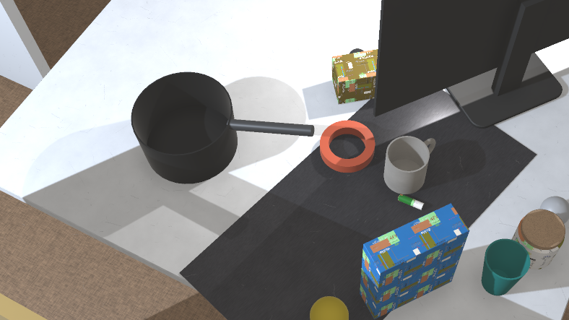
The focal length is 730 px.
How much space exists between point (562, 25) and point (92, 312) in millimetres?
1569

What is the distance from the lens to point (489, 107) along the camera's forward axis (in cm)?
152.9

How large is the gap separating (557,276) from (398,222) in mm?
306

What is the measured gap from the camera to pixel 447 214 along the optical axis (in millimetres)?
1177

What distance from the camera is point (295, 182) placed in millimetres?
1475

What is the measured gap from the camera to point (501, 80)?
1499mm

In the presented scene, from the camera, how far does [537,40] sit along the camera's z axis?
4.854 feet

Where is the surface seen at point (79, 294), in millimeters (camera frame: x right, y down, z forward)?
(-636, 416, 2281)

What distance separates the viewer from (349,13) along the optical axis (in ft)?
5.587

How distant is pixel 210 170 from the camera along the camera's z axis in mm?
1470

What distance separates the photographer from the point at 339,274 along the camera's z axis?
1.367 m

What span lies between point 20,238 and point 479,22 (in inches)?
66.45

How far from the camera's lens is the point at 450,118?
153.3 centimetres

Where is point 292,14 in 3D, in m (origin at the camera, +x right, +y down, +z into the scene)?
(0.018, -0.341, 1.712)

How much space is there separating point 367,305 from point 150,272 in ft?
3.748

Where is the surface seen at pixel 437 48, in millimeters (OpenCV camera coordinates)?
(282, -206, 1347)

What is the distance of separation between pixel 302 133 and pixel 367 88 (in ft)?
0.772

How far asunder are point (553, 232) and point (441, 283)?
0.216 m
